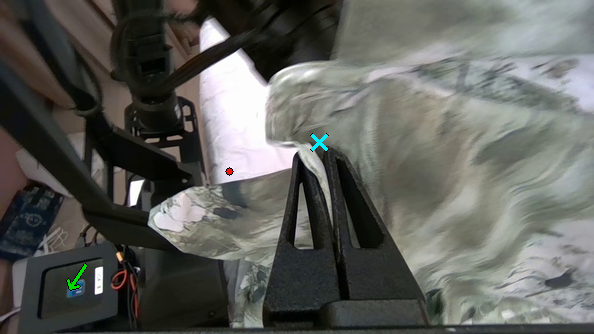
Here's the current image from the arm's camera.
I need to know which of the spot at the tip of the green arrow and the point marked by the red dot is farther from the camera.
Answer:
the point marked by the red dot
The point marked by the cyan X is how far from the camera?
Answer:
14 centimeters
